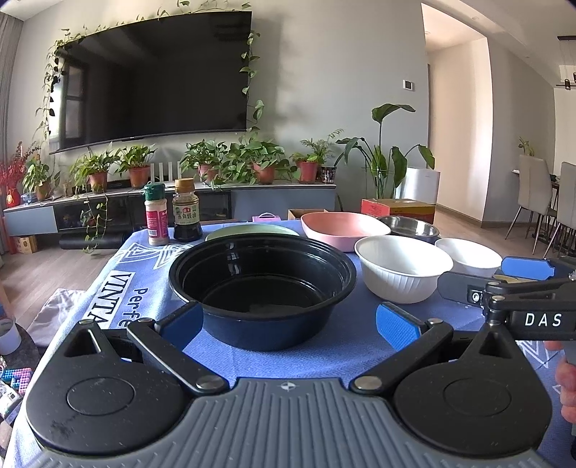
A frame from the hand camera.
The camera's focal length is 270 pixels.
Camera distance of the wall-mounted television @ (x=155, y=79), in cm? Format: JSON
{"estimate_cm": 127.1}
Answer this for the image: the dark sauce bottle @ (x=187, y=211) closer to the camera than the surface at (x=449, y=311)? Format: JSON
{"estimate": false}
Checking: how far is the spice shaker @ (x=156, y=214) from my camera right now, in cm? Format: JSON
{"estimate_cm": 36.0}
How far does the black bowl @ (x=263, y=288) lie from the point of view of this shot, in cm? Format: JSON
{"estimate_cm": 26.8}
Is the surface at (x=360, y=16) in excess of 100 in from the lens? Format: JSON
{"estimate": false}
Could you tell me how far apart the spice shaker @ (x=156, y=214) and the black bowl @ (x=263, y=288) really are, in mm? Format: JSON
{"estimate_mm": 209}
